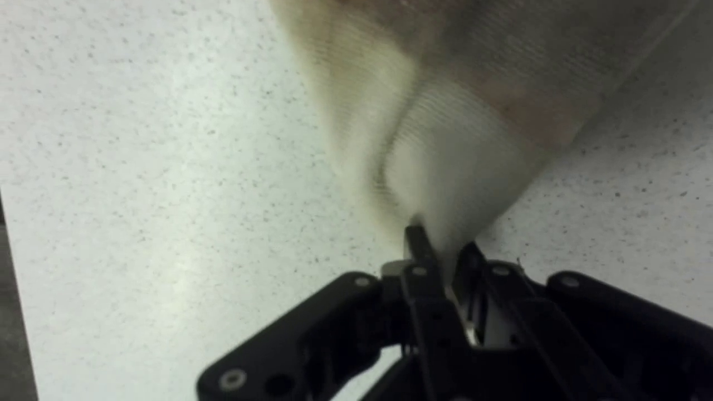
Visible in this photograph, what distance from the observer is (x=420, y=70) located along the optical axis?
0.145 metres

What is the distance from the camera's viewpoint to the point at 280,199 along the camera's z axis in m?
0.198

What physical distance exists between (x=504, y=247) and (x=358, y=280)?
4.46 inches

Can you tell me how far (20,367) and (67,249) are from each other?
6.839 ft

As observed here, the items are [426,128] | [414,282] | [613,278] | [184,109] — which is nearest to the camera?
[414,282]

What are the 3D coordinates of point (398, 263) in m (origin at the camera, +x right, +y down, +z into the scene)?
(0.014, 0.022, 0.142)

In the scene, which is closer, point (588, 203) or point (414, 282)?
point (414, 282)

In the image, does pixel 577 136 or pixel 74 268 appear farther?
pixel 74 268

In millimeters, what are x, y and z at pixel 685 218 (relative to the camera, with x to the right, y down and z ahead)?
(157, 9, 196)

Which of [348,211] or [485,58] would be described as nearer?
[485,58]

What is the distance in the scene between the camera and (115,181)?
196mm

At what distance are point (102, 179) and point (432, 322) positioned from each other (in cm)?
17.6

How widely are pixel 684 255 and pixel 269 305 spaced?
0.226m

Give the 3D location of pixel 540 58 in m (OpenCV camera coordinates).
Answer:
(0.061, -0.048, 0.138)

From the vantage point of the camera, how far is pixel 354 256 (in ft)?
0.708

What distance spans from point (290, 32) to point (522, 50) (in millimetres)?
81

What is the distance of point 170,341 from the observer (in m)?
0.268

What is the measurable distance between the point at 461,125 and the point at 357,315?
0.259 ft

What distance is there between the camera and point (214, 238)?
0.215 metres

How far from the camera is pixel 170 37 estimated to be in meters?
0.156

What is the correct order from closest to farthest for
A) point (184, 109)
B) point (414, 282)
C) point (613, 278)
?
point (414, 282), point (184, 109), point (613, 278)

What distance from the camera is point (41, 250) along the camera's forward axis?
0.225m

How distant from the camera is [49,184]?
0.198 m
